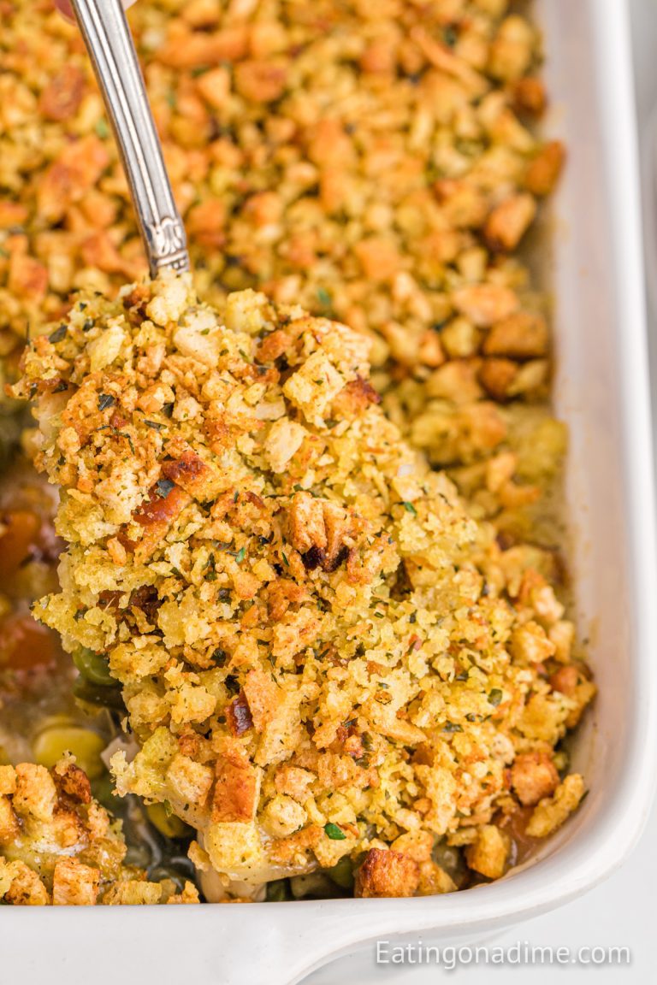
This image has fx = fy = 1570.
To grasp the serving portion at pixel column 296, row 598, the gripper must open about 0.082 metres.
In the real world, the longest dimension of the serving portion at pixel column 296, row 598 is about 0.135 metres.
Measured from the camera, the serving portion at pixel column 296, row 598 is 0.296 metres away.
